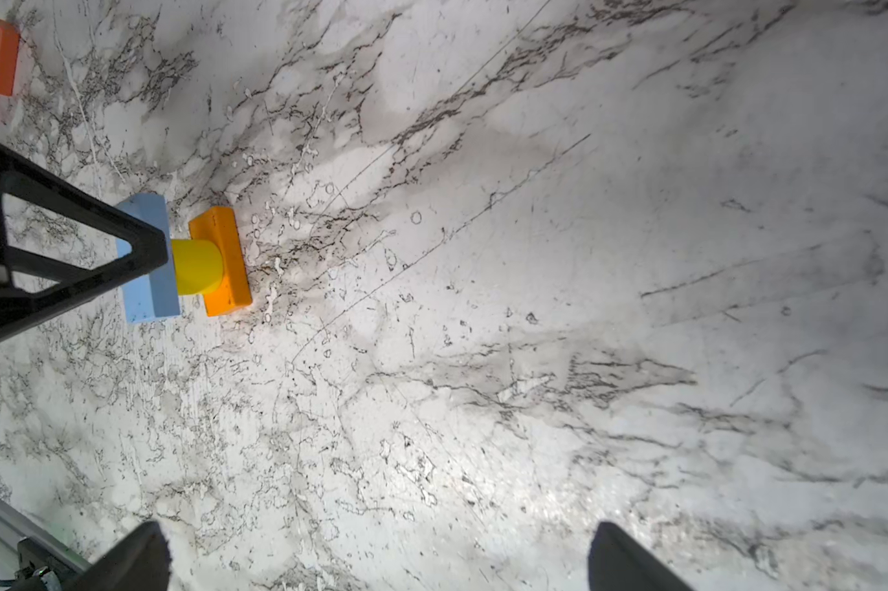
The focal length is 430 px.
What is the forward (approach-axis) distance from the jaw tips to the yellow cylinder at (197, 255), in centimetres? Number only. 16.7
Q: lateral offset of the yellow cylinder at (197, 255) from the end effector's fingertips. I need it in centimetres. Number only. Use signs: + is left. 10.0
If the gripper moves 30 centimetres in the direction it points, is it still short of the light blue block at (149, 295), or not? no
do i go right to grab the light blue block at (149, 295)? no
